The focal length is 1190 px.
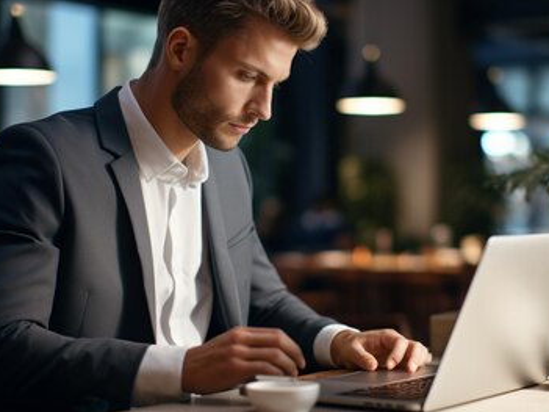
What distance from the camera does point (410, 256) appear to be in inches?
464

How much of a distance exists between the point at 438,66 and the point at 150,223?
1188 centimetres

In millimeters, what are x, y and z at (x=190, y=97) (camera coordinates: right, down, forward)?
(-177, -226, 2504)

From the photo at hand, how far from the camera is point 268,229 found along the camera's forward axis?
13031 millimetres

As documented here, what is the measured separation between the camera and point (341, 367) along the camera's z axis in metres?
2.58

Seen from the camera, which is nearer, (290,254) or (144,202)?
(144,202)

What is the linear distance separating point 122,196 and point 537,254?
2.81 feet

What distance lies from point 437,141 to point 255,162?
7.25 feet

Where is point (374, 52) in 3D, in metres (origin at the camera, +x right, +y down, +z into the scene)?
(0.79, -1.21, 9.39)

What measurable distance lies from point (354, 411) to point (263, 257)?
41.6 inches

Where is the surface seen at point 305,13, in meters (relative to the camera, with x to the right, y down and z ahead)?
(0.06, -0.39, 2.44)

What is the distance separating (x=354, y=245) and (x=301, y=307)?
33.1ft

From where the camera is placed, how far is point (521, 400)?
214 cm

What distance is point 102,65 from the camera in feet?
40.5

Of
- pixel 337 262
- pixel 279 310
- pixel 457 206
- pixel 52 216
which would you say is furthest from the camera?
pixel 337 262

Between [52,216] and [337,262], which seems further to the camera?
[337,262]

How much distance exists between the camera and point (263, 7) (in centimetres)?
241

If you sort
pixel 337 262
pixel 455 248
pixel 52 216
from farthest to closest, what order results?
pixel 455 248, pixel 337 262, pixel 52 216

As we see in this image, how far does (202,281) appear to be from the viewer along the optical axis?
2.66 m

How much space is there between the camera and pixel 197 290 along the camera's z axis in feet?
8.72

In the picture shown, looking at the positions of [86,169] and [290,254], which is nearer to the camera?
[86,169]

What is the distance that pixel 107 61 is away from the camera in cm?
1237

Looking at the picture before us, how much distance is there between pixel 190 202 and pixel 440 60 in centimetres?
1178
